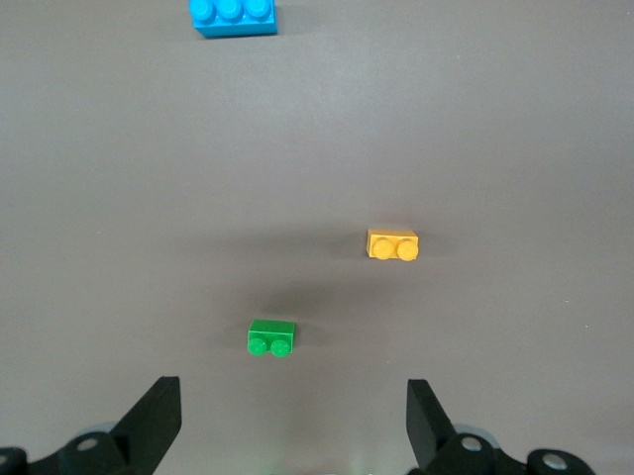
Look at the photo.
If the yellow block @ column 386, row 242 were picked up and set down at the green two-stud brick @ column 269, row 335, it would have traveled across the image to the left.
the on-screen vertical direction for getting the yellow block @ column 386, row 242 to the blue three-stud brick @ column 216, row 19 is up
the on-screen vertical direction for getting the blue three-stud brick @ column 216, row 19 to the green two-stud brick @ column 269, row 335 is down
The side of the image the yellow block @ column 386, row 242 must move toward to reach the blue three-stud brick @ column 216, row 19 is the left.
